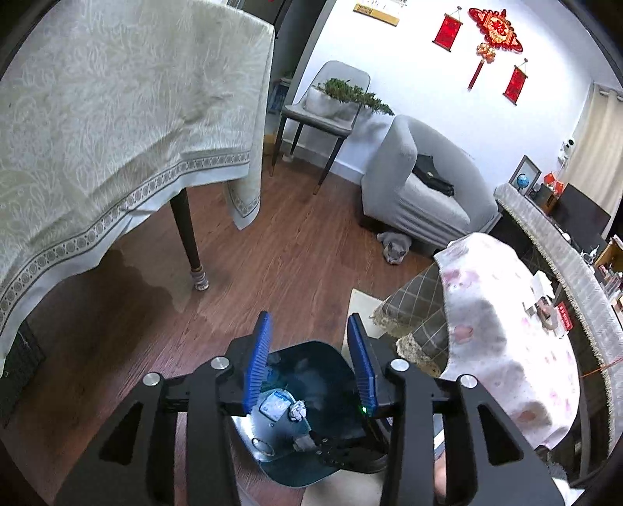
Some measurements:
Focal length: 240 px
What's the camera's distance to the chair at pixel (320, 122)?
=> 1150 millimetres.
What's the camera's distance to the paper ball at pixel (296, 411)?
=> 511 millimetres.
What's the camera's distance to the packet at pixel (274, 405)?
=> 522 millimetres.
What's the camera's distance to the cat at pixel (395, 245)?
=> 1167 millimetres.
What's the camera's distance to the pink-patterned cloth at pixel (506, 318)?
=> 241 millimetres.
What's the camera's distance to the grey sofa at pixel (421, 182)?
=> 1183 millimetres.
